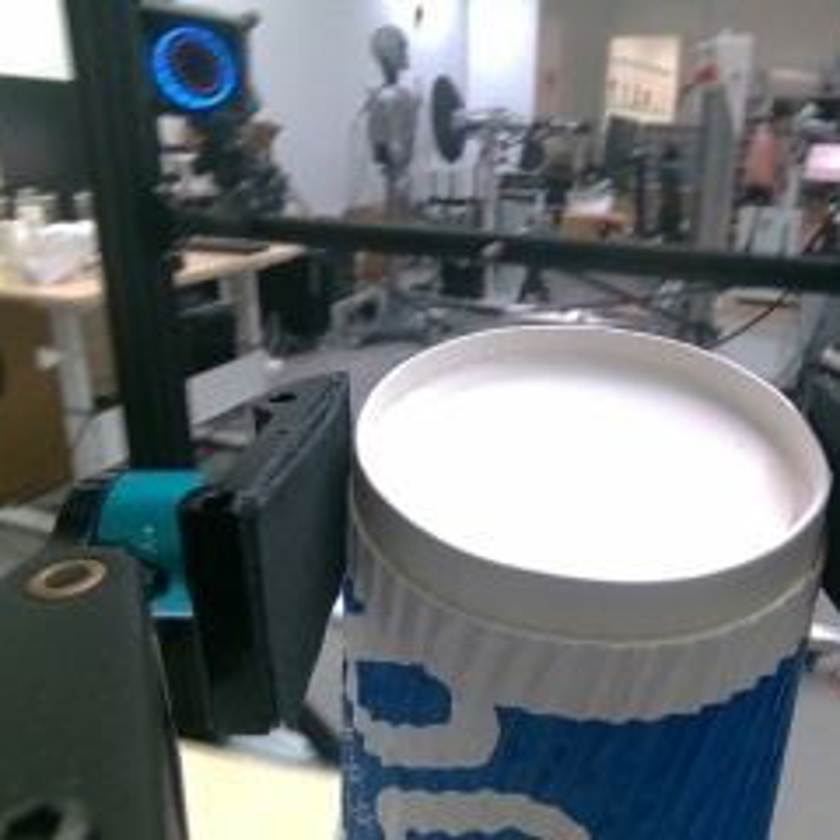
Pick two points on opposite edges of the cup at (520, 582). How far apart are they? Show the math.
Real span: about 5.2 cm
Edge pixels: (344, 582), (817, 582)
Apparent span = 817 - 344 = 473 px
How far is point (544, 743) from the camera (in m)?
0.072
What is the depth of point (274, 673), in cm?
7.5
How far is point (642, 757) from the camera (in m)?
0.072
